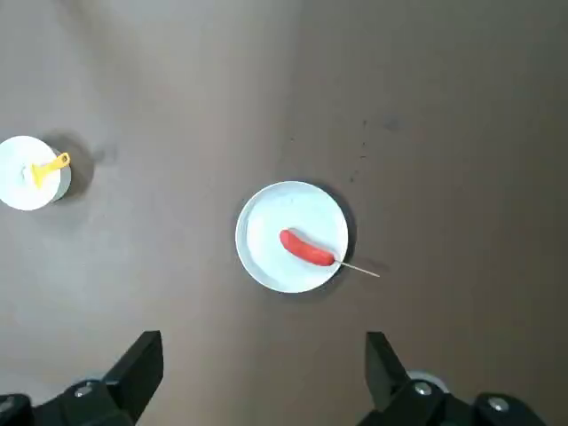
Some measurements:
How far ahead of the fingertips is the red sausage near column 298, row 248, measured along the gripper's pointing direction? 396 mm
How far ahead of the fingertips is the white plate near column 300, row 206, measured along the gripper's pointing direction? 421 mm
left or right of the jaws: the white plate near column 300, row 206 right
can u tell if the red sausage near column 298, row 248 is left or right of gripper right
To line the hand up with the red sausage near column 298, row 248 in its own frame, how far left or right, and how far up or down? right by 29 mm, down by 45 mm
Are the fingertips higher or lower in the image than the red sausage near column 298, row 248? lower
